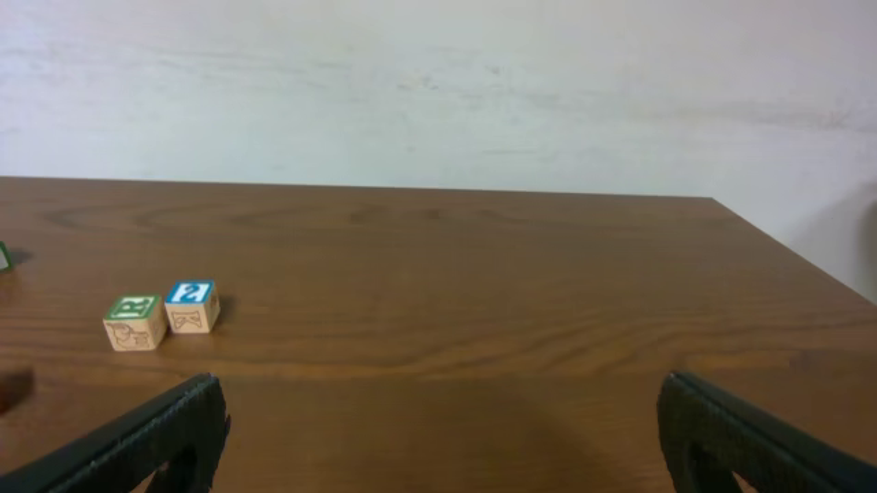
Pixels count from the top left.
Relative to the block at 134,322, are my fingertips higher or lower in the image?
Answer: lower
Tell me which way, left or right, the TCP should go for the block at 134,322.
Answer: left
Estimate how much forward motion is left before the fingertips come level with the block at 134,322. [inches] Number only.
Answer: 7.6
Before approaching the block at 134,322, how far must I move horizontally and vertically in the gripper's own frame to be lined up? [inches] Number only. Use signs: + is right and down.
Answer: -8.6, 4.4
